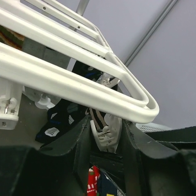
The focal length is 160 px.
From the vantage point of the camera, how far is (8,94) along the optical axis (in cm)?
11.0

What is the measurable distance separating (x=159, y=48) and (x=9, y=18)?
80.5 centimetres

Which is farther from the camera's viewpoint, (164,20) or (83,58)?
(164,20)

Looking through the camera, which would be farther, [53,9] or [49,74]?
[53,9]

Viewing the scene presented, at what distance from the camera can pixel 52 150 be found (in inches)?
2.93

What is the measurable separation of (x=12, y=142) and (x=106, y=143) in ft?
1.64

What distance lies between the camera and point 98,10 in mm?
633

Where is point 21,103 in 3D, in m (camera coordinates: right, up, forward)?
(-0.300, -0.020, 0.637)

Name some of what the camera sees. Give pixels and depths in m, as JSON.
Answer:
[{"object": "white clip", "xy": [105, 137], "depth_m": 0.138}]

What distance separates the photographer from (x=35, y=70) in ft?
0.28

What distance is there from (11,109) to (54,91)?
4.3 centimetres

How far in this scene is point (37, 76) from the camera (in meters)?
0.09

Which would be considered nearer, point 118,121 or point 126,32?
point 118,121

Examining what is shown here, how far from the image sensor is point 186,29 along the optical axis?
0.71 m

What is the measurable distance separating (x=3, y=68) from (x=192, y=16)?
2.760 feet

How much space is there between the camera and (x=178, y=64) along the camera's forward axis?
752 millimetres

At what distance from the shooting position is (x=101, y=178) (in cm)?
54.3

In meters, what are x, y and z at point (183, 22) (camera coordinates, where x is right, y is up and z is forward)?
(0.398, 0.353, 0.718)
